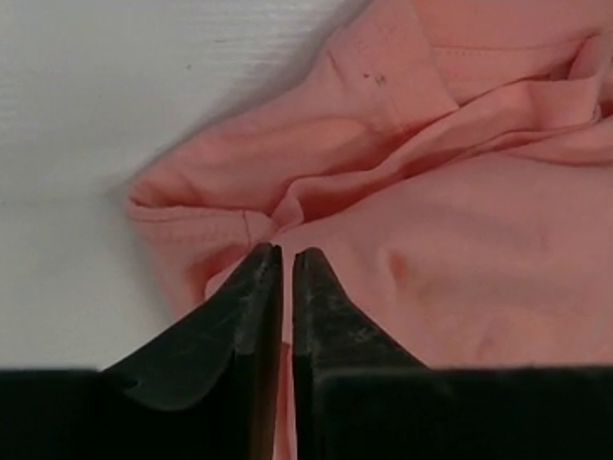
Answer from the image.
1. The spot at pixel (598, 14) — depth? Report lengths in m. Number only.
0.218
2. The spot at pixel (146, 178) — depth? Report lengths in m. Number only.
0.191
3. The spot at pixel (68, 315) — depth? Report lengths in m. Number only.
0.203
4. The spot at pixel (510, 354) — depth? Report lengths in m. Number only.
0.229
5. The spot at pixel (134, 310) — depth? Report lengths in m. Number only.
0.210
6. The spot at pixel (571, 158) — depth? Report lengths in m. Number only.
0.214
